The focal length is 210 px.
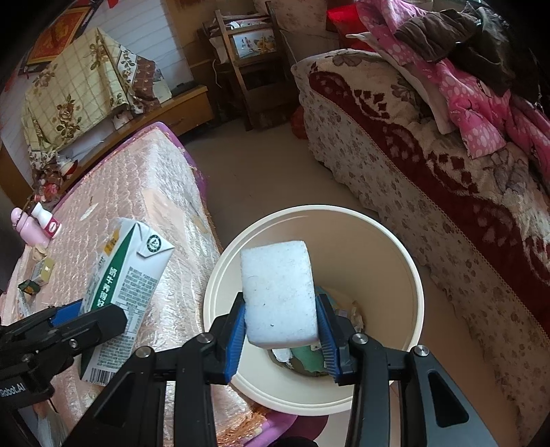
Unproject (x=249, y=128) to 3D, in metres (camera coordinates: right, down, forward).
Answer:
(-0.198, -0.772, 1.284)

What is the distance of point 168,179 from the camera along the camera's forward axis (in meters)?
0.370

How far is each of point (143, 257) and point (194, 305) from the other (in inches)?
5.11

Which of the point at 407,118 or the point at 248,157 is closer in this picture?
the point at 407,118

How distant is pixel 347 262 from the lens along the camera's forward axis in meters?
0.345

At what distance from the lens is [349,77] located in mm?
398

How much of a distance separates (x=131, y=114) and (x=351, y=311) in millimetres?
1820

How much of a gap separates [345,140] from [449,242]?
0.426 meters

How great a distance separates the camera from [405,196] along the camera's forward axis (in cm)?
44.1

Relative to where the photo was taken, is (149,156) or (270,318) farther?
(149,156)

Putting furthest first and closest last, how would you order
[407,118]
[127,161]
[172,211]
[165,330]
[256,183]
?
[256,183]
[127,161]
[407,118]
[172,211]
[165,330]

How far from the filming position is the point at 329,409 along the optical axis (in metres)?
0.155

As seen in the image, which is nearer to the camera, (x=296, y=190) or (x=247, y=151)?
(x=296, y=190)

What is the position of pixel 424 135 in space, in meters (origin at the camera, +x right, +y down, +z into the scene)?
(0.299, -0.218, 0.315)

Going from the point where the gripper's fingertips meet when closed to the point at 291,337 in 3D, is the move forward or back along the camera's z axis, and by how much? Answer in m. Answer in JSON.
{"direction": "back", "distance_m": 0.038}

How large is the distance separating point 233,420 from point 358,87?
0.651 m

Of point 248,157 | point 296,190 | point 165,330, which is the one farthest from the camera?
point 248,157

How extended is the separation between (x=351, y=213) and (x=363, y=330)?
25.8cm

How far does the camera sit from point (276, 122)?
1236 millimetres

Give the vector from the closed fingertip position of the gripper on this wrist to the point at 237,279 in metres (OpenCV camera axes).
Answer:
(-0.061, 0.018, 0.171)

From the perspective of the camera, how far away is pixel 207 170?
110.8 centimetres

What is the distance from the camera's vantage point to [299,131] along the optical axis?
1.066 metres

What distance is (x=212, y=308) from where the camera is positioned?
0.238 m

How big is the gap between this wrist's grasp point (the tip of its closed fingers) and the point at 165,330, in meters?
0.106

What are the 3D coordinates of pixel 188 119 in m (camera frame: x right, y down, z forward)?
(-0.609, -0.835, 1.166)

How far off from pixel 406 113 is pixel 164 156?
57.0cm

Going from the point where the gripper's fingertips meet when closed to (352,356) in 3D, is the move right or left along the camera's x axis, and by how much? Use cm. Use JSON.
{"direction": "right", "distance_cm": 2.8}
